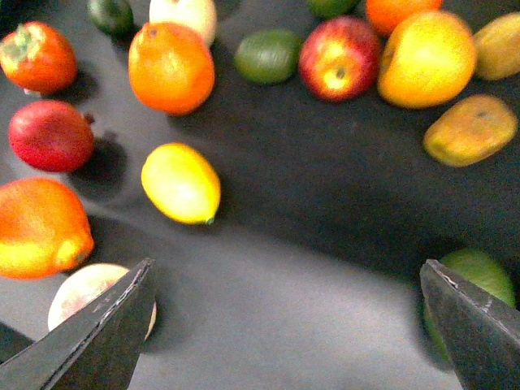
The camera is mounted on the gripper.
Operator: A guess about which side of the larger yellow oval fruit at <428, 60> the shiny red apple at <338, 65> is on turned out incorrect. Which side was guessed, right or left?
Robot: Right.
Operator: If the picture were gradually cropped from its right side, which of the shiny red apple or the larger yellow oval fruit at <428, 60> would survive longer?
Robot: The shiny red apple.
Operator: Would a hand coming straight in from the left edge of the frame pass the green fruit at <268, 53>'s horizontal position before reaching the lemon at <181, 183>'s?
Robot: No.
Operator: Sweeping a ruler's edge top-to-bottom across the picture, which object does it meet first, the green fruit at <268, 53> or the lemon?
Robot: The green fruit.
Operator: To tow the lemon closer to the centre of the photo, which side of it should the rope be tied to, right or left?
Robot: Right.
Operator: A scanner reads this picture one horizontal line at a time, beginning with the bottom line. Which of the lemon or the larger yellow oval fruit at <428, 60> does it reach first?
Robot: The lemon.
